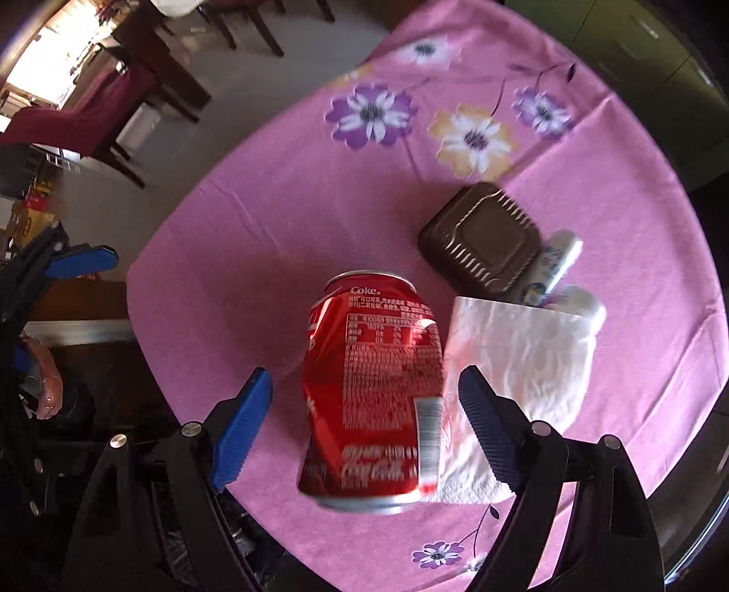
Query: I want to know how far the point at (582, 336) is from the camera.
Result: approximately 11.0 cm
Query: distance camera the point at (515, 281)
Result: approximately 14.0 cm
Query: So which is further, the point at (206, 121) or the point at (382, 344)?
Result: the point at (206, 121)
